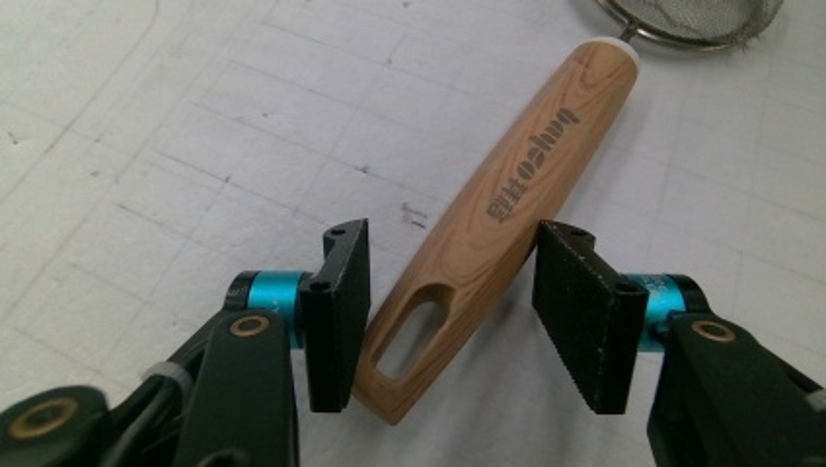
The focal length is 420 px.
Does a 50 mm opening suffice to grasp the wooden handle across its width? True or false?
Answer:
true
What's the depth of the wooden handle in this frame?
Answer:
96 mm
